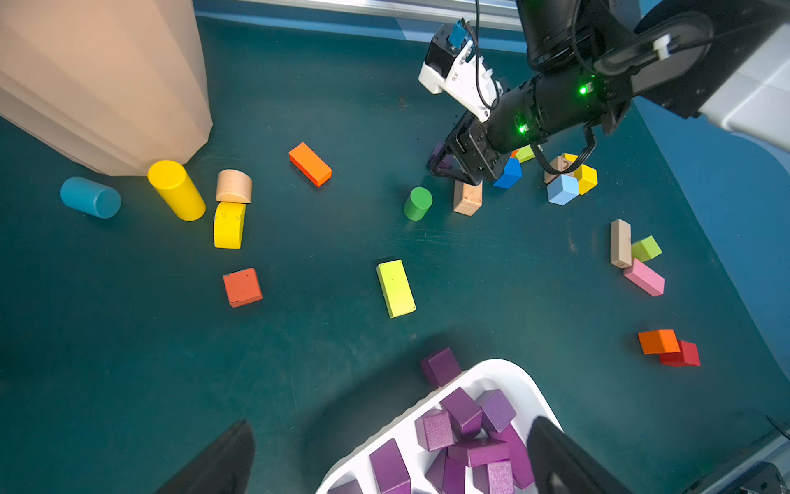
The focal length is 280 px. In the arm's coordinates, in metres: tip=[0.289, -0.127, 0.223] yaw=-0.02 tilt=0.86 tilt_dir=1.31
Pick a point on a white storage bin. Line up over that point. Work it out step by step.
White storage bin: pixel (503, 368)
Going straight down, the gripper lands at: (335, 394)
Gap right in the picture ≈ 0.159 m
Gap up in the picture ≈ 0.022 m
Picture right, in the arm's axes = (cos(yaw), sin(yaw)) = (cos(-0.02), sin(-0.02)) = (1.000, -0.020)
Picture up, in the arm's axes = (-sin(yaw), cos(yaw)) = (0.020, 1.000)
Move = gap right × picture right + gap up × picture up = 0.159 × (1.000, -0.020) + 0.022 × (0.020, 1.000) = (0.159, 0.019) m
Target = tip + move = (0.289, -0.127) + (0.159, 0.019) = (0.448, -0.108) m
Distance to move = √(0.159² + 0.019²) = 0.160 m
Lined up before the move (within 0.02 m)? 0.160 ≥ 0.02, so no
